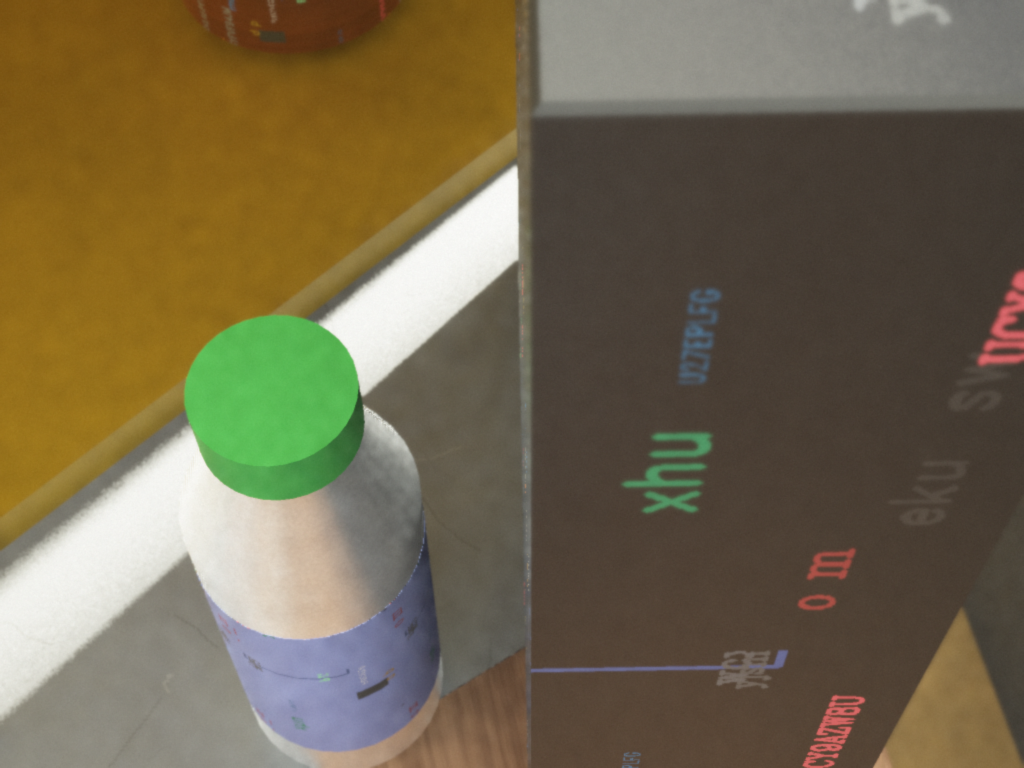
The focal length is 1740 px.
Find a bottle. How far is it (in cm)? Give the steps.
Position in the image: (310, 544)
Edge pixels: (191, 557), (425, 528)
Apparent size = sqrt((425 - 191)^2 + (557 - 528)^2) = 236 px
Physical size: about 4.5 cm
Depth = focal length * physical size / apparent size = 1740 * 4.5 / 236 = 33.2 cm
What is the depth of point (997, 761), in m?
1.370
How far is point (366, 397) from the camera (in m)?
0.461
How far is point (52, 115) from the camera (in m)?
0.492
